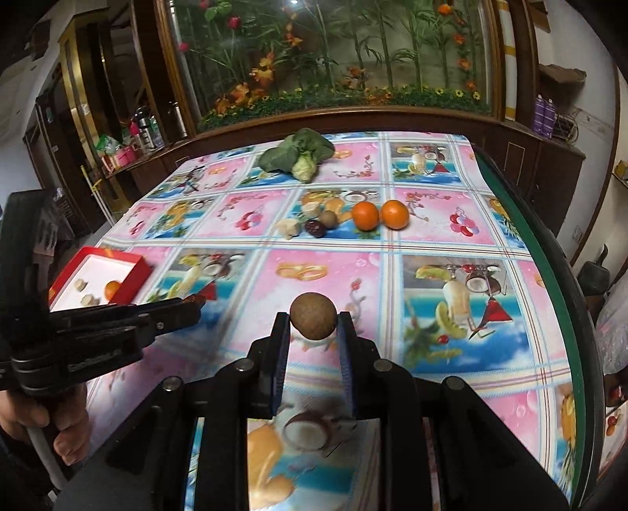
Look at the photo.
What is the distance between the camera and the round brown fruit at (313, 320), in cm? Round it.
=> about 11cm
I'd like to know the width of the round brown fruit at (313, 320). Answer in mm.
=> about 25mm
